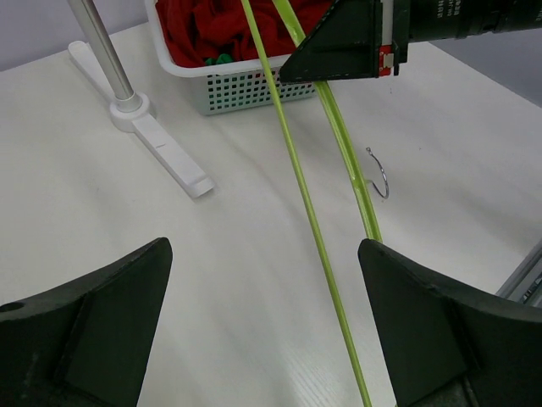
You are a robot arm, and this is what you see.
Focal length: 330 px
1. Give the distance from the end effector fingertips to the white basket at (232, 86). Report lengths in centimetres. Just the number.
33.4
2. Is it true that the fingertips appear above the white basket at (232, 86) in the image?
no
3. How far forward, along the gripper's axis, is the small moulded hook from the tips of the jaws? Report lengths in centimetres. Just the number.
20.5
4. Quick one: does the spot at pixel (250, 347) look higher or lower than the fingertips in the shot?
lower
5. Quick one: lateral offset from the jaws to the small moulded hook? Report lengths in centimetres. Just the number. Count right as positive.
+14.5
